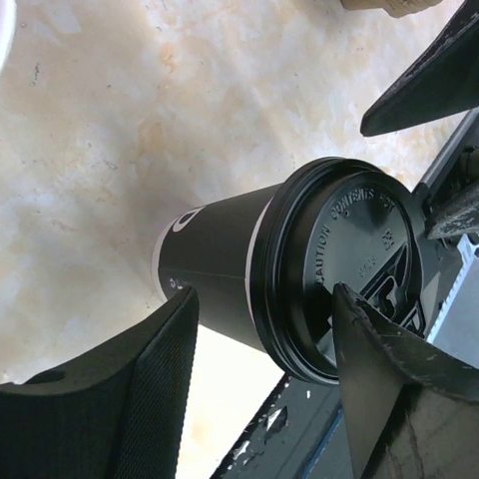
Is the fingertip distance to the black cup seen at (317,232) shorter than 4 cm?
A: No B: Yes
B
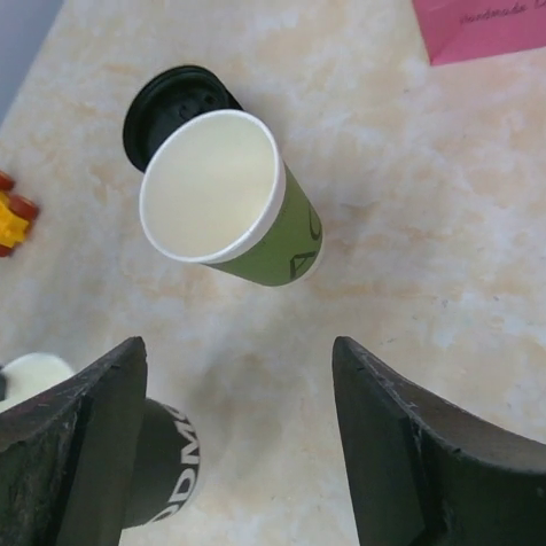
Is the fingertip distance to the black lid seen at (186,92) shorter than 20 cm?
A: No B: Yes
A
